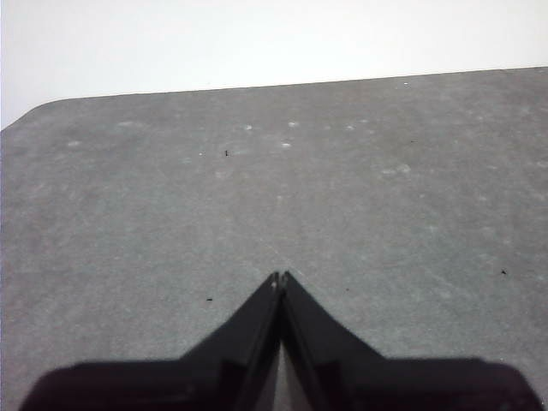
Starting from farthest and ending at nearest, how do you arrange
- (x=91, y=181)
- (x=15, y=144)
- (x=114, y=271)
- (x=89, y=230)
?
(x=15, y=144) > (x=91, y=181) > (x=89, y=230) > (x=114, y=271)

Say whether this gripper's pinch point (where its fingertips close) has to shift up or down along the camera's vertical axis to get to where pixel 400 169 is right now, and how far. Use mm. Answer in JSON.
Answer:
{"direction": "up", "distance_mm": 67}

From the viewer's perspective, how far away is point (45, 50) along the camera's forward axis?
0.649 m

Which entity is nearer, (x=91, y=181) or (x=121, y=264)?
(x=121, y=264)

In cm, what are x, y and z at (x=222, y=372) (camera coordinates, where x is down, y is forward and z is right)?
(2.4, 5.5, -0.8)

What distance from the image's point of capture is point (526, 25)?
2.270ft

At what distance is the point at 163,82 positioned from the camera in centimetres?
69.3

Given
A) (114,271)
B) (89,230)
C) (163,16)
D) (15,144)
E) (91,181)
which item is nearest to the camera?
(114,271)

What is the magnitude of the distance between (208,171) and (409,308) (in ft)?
0.884

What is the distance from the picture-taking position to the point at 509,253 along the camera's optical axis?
0.308m

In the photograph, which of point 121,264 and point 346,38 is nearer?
point 121,264

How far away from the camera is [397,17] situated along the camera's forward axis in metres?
0.668

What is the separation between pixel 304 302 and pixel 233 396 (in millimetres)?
45

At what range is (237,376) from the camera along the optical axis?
67mm

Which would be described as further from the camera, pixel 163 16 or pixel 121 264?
pixel 163 16

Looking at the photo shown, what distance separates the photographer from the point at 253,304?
0.105m

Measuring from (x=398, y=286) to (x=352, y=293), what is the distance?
0.114ft

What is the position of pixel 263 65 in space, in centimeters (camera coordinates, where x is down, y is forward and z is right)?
(-25.1, 69.3, -3.1)

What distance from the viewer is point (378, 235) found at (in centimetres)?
33.3

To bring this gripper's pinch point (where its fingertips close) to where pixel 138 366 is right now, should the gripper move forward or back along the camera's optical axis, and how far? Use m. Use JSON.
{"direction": "back", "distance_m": 0.076}

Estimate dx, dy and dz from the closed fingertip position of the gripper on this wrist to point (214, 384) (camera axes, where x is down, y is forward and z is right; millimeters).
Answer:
(-3, -80, -9)

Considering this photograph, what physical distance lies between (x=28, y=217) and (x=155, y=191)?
0.120 metres

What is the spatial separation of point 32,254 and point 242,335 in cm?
31.6

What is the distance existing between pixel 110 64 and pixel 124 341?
565mm

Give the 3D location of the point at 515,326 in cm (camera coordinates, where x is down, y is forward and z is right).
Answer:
(7.7, 24.9, 15.0)

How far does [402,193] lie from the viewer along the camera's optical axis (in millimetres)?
387

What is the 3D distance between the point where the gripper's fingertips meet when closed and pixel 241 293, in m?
0.158
